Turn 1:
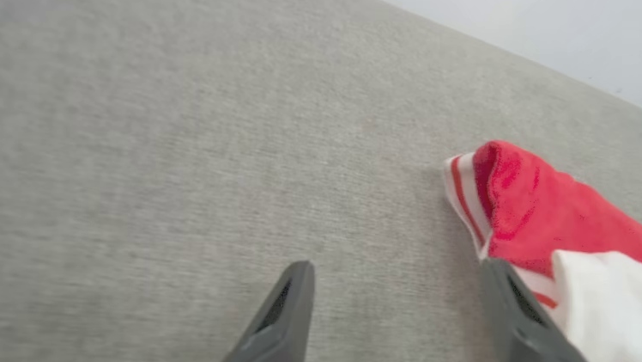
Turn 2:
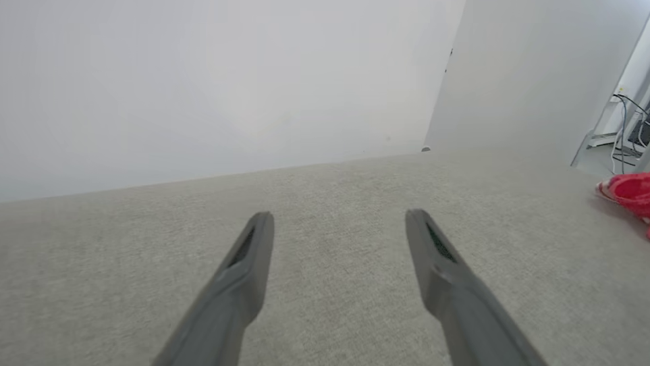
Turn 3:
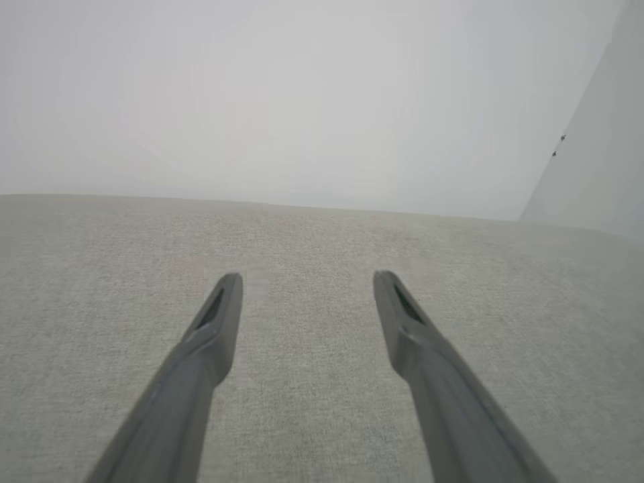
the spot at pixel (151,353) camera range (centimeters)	22.1
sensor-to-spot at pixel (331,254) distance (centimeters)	35.1
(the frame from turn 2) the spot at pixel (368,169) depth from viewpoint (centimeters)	36.9
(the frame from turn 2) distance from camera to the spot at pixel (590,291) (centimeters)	23.1
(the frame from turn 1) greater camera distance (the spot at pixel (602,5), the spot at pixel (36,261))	spot at pixel (602,5)
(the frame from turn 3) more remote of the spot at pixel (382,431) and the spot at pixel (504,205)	spot at pixel (504,205)
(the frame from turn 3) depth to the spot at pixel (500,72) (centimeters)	61.5
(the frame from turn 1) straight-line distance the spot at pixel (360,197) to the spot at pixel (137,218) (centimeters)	8.6
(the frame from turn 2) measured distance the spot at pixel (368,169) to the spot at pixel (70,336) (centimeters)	28.2
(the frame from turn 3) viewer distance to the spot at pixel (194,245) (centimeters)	33.4
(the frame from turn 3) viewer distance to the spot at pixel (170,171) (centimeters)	57.7
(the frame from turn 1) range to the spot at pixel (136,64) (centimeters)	21.2
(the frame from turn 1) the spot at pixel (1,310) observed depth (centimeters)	13.3
